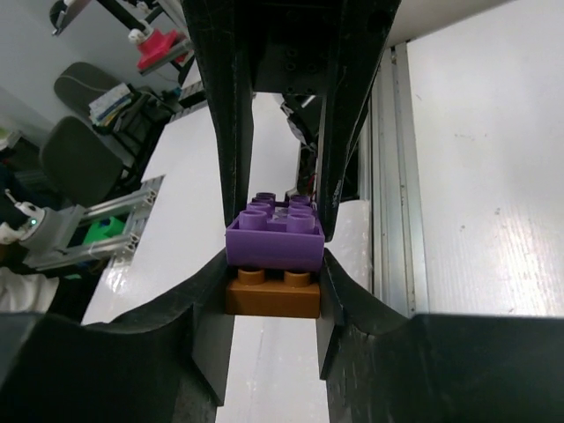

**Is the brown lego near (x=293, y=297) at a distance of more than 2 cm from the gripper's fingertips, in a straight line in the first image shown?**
Yep.

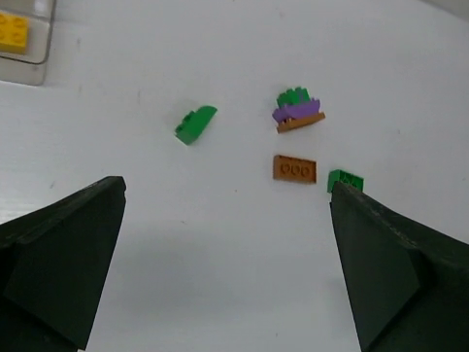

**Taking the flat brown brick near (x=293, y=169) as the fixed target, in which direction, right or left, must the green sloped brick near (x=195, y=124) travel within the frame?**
Right.

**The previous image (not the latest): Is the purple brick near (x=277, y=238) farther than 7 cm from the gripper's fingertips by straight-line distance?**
Nope.

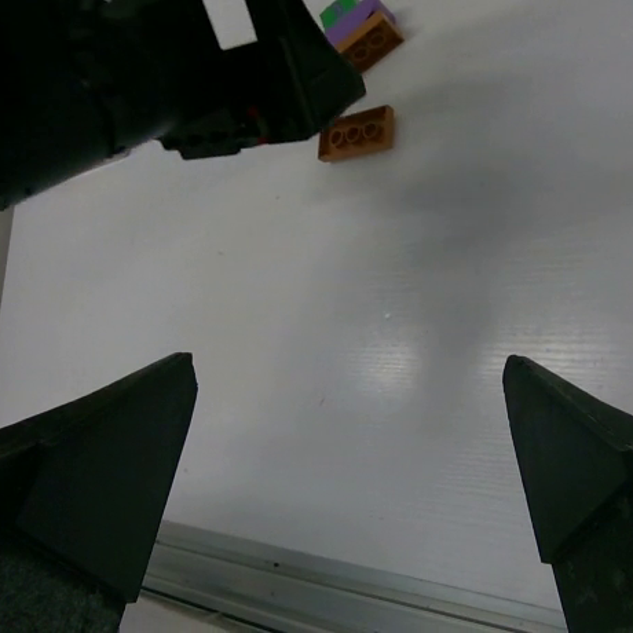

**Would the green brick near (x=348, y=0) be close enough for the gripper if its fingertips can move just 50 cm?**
Yep.

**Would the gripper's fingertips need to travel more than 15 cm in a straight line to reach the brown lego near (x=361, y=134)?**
Yep.

